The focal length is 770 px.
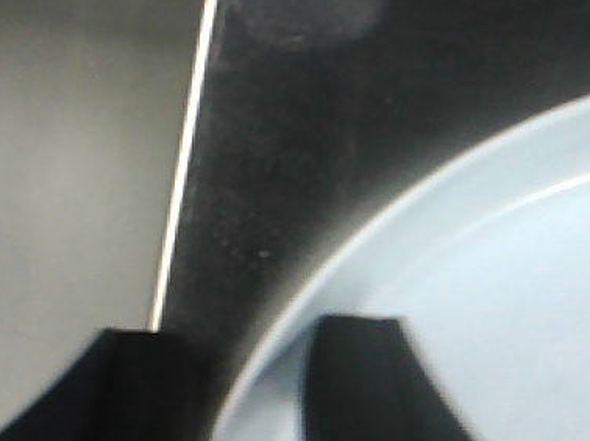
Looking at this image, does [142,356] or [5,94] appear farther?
[5,94]

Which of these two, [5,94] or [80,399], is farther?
[5,94]

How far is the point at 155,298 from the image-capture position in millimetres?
141

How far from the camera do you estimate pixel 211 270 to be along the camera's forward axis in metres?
0.133

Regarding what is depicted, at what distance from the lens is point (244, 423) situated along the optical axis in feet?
0.432

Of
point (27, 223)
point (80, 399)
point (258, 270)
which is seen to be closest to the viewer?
point (80, 399)

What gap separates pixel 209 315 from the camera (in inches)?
5.23

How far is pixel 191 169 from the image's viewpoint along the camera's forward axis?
0.442 feet

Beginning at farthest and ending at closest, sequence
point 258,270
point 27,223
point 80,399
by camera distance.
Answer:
point 27,223, point 258,270, point 80,399

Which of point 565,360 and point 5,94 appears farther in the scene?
point 5,94

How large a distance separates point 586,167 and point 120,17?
89.5cm

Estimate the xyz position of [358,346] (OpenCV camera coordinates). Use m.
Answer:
(0.009, 0.018, 0.111)

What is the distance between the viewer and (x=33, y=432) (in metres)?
0.086

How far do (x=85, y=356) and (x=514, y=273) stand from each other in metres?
0.079

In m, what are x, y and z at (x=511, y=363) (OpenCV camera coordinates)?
(0.039, 0.026, 0.145)

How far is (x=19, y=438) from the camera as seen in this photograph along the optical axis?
0.278 feet

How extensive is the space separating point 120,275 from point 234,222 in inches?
32.79

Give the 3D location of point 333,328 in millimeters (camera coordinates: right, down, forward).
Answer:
(6, 16, 117)

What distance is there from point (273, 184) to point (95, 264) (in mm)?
840

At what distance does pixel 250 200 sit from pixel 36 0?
3.036 feet

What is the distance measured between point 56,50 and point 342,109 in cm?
89.3

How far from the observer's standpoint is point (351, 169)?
135 millimetres

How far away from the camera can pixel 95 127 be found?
94.6cm
